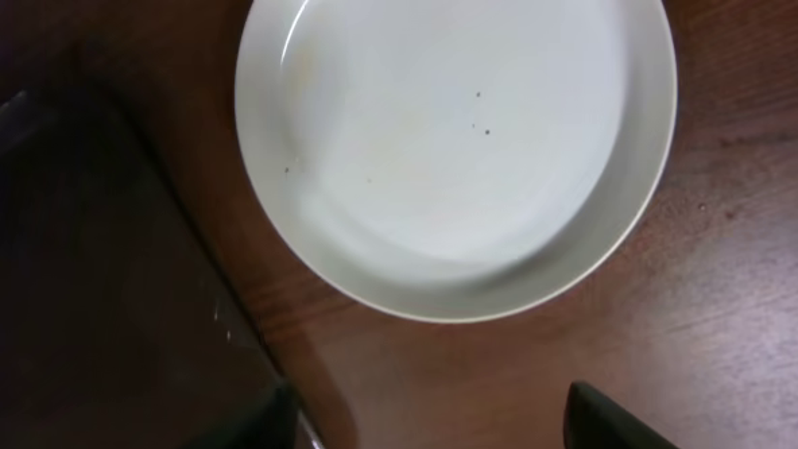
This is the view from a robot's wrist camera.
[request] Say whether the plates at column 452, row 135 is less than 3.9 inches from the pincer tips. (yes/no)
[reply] No.
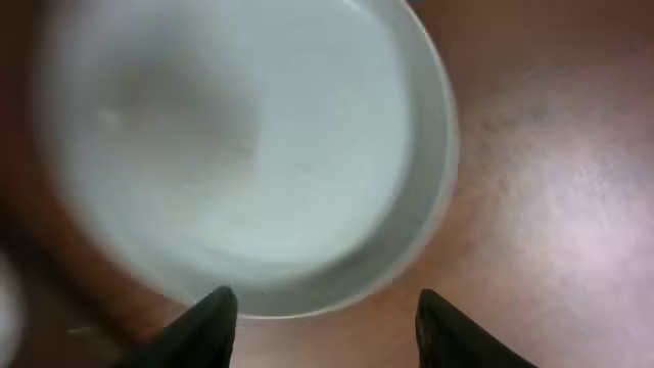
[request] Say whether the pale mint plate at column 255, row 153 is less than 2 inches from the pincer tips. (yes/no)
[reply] No.
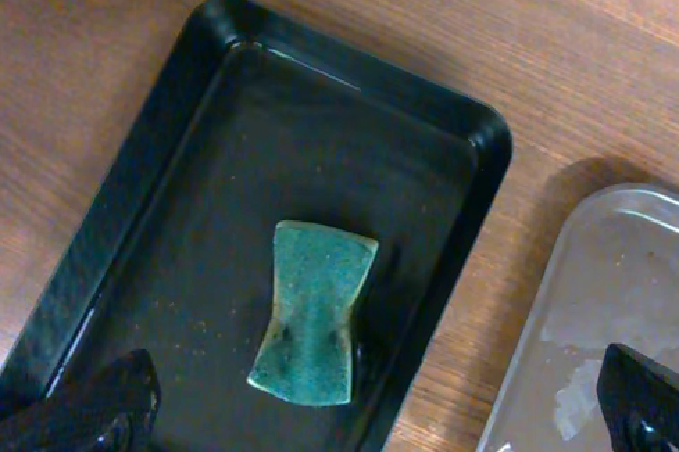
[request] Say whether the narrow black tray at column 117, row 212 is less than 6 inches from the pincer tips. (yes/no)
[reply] No.
